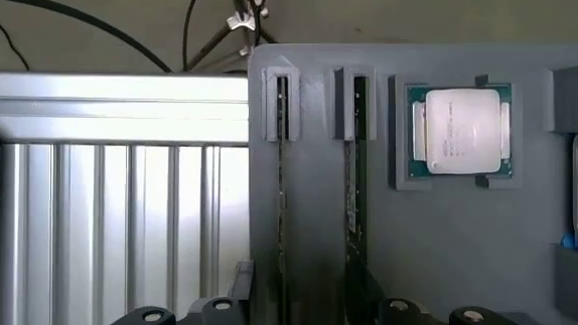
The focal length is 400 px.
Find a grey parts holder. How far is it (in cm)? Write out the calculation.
Position in the image: (457, 242)
Edges: (251, 203), (570, 200)
Size in pixels = sqrt((570 - 251)^2 + (203 - 200)^2) = 319 px
True size ≈ 16.9 cm
Distance from the camera = focal length * true size / size in pixels = 400 * 16.9 / 319 = 21.2 cm
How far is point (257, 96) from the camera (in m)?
0.200
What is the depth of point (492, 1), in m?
1.078
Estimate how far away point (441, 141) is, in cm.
19.4
